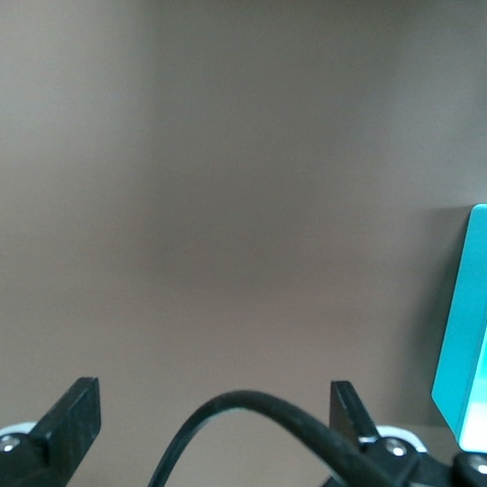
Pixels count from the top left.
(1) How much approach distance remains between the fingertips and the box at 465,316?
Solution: 30.5 centimetres
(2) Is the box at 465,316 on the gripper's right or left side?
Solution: right
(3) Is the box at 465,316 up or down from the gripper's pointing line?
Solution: down
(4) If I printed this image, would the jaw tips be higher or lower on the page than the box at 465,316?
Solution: lower
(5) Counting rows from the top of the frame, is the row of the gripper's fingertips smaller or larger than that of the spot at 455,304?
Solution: larger
